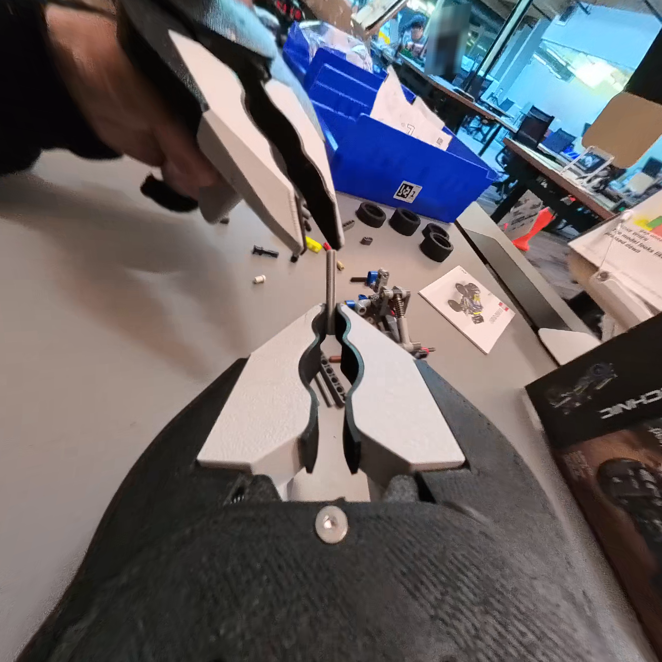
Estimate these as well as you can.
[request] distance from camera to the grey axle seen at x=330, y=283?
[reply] 13.9 centimetres
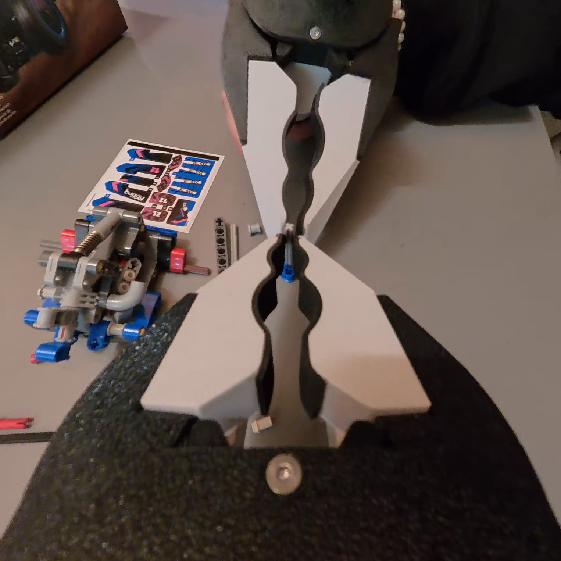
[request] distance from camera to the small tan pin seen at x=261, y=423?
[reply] 15.1 centimetres
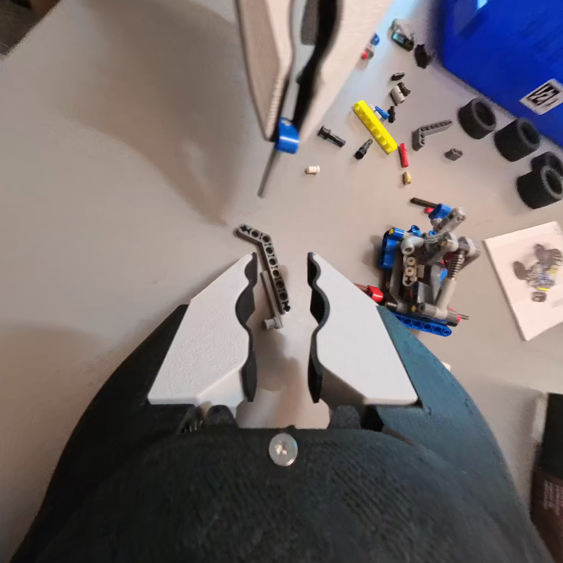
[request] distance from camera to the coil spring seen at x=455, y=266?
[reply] 15.6 centimetres
